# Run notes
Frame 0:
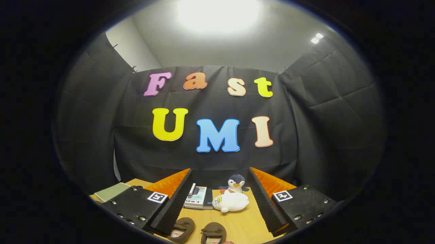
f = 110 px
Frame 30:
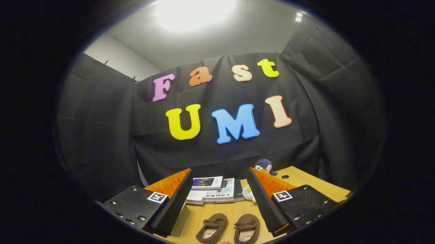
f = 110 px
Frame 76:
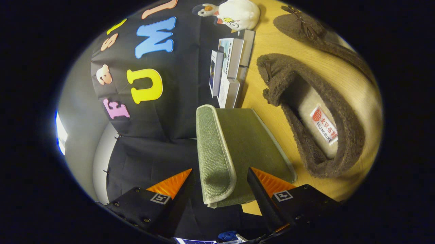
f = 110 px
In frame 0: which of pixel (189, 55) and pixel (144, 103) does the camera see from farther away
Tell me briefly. Pixel (189, 55), by depth.
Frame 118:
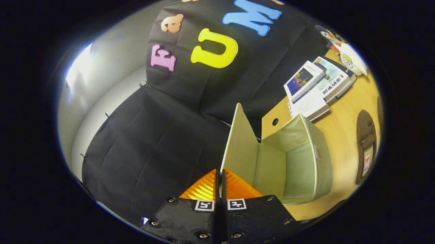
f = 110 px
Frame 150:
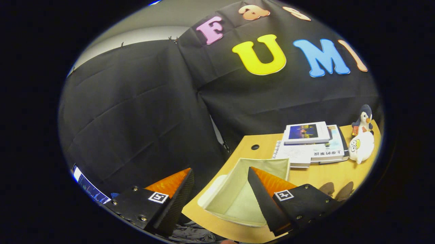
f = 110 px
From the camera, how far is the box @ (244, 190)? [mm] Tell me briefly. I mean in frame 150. Maybe 394 millimeters.
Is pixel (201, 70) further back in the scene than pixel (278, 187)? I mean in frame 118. Yes.
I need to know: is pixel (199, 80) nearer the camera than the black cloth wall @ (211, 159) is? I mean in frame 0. No.
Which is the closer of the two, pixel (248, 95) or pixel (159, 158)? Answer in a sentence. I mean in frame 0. Pixel (159, 158) is closer.
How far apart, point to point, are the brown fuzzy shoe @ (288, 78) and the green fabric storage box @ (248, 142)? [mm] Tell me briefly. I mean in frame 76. ~169 millimeters
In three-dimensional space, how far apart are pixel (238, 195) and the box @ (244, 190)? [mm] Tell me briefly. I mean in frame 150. 39 millimeters
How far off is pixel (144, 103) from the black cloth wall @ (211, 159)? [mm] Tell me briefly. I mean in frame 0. Roughly 898 millimeters in a straight line.
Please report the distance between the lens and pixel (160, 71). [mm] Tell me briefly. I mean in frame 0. Around 1024 millimeters.
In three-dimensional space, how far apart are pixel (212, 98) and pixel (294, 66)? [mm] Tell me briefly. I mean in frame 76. approx 792 millimeters
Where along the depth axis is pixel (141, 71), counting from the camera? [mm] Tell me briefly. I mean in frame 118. About 1765 millimeters.
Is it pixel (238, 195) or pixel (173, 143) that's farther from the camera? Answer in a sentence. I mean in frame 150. My answer is pixel (173, 143).
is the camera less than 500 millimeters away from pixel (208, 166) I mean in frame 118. No.
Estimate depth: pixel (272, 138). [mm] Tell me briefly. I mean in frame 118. Depth: 359 millimeters.
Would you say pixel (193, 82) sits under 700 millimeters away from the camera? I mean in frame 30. No.
